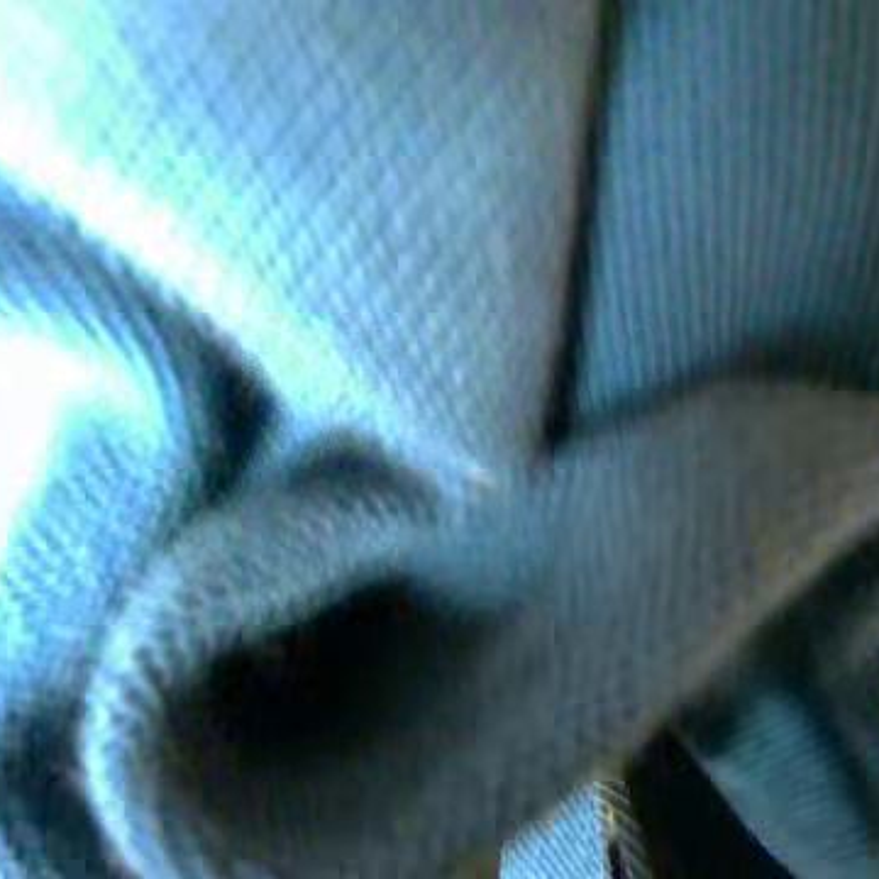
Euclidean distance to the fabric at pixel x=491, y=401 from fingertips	4.2 centimeters
